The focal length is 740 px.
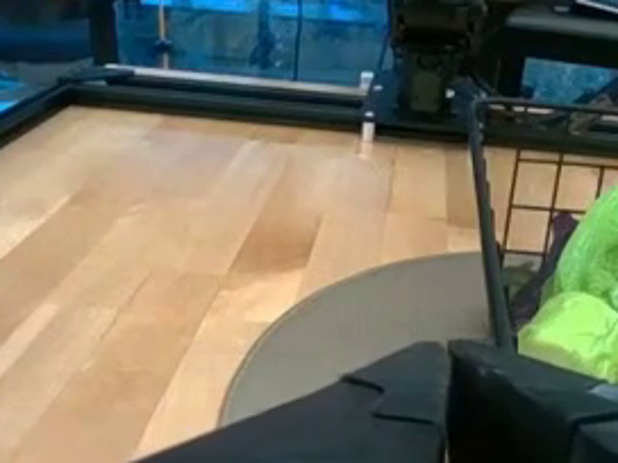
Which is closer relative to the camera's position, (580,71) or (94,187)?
(94,187)

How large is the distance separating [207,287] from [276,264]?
0.208ft

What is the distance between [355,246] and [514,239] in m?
0.141

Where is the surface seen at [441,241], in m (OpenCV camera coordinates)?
(0.114, 0.009, 0.622)

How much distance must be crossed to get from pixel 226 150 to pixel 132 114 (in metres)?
0.182

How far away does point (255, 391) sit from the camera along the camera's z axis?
0.407 meters

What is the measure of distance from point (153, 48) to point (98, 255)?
2806 millimetres

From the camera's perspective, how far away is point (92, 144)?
82.0 centimetres

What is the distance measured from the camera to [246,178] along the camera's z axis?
2.449 feet

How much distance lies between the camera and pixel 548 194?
0.740 metres

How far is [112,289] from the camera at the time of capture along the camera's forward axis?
1.692 feet

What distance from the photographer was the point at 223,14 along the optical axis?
3.242 metres

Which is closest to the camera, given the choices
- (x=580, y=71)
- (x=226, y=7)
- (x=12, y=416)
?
(x=12, y=416)

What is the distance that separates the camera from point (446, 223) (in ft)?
2.173

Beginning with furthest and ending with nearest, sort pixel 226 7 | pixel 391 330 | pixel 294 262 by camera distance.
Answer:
pixel 226 7, pixel 294 262, pixel 391 330

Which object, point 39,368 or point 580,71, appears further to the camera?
point 580,71

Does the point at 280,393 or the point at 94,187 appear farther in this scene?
the point at 94,187

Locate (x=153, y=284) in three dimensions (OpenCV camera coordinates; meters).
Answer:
(-0.107, 0.037, 0.526)

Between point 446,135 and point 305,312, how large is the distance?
0.468 metres

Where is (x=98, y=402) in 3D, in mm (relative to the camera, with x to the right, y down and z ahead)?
(-109, 90, 396)

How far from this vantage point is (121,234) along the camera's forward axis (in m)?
0.603

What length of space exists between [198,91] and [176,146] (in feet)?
0.601

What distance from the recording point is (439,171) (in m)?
0.808
